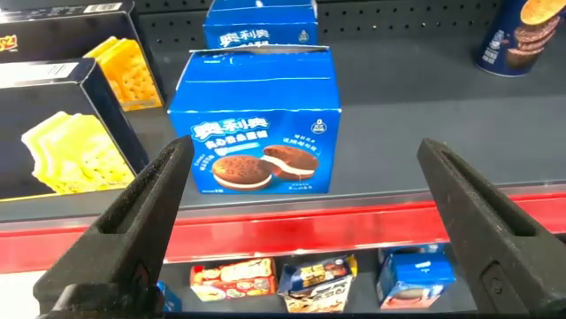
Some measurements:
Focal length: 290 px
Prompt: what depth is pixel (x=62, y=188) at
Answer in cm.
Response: 22.9 centimetres

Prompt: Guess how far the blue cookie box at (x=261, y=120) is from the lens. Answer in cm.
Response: 18.3 centimetres

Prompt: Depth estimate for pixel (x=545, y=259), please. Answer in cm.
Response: 7.2 centimetres

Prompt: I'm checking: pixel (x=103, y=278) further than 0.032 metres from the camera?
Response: yes

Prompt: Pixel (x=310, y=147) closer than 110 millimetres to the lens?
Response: no

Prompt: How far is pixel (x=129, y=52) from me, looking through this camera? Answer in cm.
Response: 27.6 centimetres

